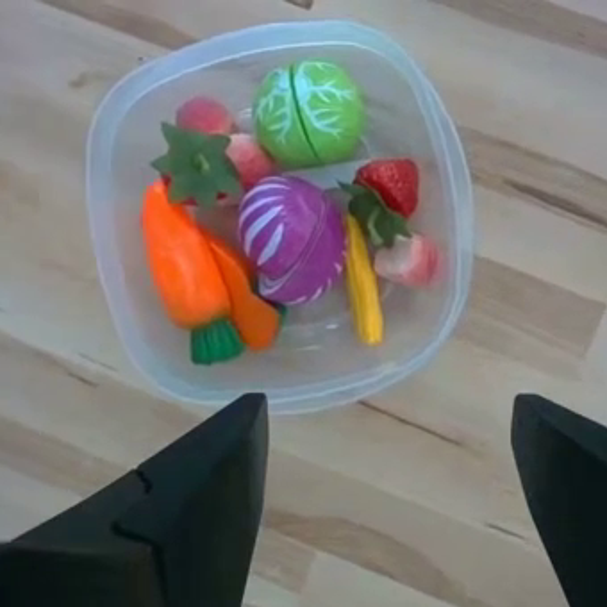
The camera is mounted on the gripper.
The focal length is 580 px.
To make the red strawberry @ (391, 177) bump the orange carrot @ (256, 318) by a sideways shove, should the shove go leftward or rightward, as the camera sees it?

Leftward.

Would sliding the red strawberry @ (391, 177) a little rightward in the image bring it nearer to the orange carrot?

No.

